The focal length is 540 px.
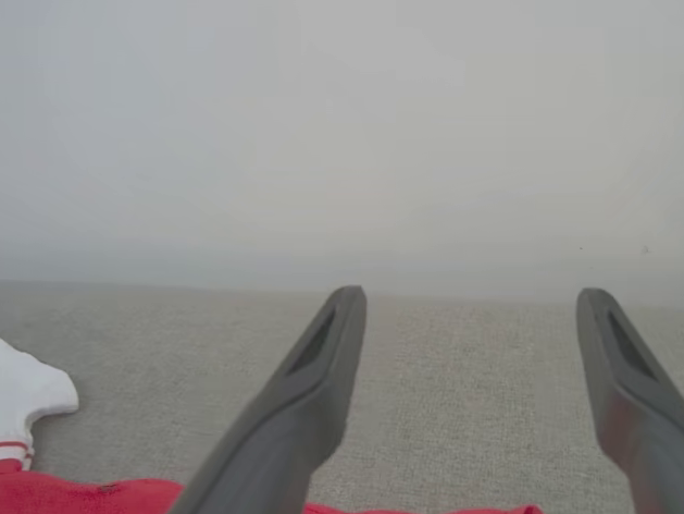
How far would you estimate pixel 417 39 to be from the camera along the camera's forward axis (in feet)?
1.52

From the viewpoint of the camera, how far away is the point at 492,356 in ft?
1.09

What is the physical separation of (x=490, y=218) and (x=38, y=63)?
18.77 inches

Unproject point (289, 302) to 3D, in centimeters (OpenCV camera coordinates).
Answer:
(-3.9, 3.5, 44.7)

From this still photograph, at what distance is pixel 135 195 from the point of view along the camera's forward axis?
650 millimetres

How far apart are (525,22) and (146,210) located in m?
0.45

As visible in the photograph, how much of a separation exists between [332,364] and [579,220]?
469 mm

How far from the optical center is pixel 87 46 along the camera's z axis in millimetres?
576

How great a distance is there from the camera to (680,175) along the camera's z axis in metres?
0.44

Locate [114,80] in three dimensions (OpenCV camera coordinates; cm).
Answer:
(-21.8, -17.5, 58.5)

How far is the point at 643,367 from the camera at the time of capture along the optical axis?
0.08 metres

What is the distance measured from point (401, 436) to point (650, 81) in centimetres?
35.5

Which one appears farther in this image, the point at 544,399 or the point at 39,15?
the point at 39,15

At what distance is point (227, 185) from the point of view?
606 mm

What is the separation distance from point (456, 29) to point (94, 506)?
411 millimetres

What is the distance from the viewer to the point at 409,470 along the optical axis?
269 mm

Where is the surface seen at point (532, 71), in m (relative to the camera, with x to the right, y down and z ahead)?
(0.162, -0.162, 0.440)

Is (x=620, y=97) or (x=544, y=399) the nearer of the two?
(x=544, y=399)

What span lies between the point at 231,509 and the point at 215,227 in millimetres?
586

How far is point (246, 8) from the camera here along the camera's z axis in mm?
501

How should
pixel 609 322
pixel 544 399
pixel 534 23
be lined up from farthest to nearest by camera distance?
pixel 534 23 → pixel 544 399 → pixel 609 322

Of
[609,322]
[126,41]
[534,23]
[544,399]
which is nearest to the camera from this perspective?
[609,322]
